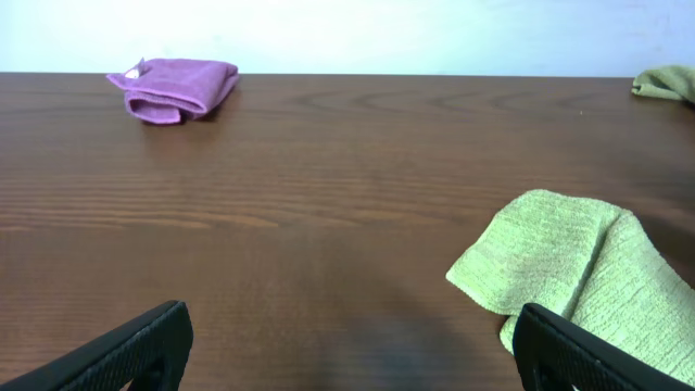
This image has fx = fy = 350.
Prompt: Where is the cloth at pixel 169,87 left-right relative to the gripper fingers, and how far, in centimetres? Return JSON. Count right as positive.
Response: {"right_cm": -22.5}

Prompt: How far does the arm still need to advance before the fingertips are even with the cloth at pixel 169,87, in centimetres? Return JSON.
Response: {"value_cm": 37.9}

